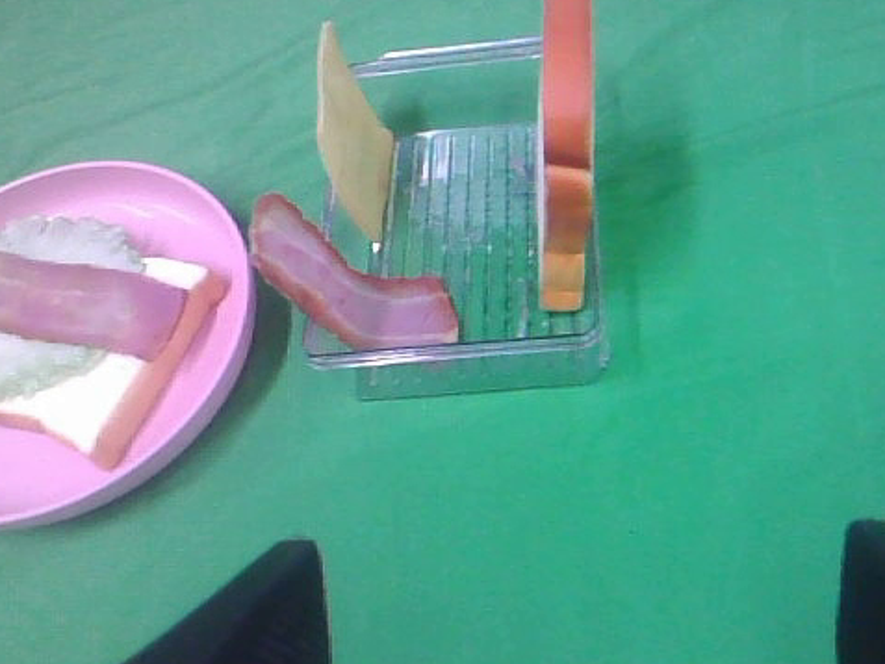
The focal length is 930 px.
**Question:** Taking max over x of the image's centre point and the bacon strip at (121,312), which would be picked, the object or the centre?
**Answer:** The centre

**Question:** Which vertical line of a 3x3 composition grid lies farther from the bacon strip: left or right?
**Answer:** Right

